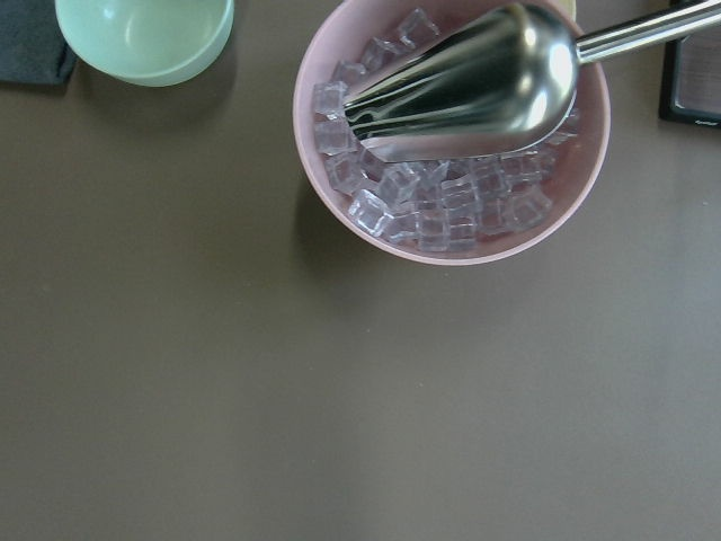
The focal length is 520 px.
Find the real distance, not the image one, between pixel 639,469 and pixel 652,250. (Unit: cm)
Looks like 17.2 cm.
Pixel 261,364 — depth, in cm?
It's about 41.4 cm away.
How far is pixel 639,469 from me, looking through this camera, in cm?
Approximately 40.2 cm.
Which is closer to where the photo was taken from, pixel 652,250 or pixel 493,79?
Pixel 493,79 is closer.
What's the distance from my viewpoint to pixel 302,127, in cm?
About 33.9 cm from the camera.
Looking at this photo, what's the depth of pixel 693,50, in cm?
Roughly 42.7 cm from the viewpoint.
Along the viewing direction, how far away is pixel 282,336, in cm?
Roughly 41.6 cm.
